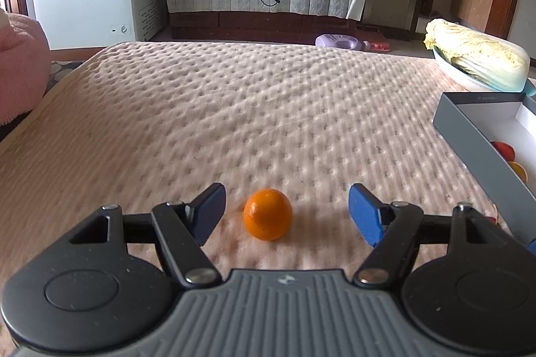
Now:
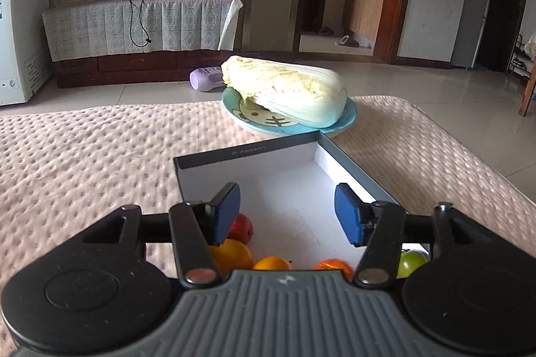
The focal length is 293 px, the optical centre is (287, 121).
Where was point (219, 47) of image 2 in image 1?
[347, 16]
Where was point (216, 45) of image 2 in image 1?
[344, 13]
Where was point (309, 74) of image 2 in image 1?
[507, 46]
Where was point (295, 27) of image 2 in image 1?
[414, 8]
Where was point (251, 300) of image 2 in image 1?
on the gripper
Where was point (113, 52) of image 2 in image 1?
[237, 9]
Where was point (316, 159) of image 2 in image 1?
[517, 117]
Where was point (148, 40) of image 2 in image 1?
[277, 1]
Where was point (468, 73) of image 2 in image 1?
out of view
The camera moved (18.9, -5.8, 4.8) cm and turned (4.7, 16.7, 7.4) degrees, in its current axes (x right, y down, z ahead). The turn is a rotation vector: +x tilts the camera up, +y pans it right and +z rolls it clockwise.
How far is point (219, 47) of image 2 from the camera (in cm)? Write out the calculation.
In image 1: (347, 16)
Lens distortion: too large to triangulate
Estimated depth ~ 164.4 cm
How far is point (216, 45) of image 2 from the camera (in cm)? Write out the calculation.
In image 1: (344, 13)
Lens distortion: too large to triangulate
Estimated depth ~ 165.0 cm
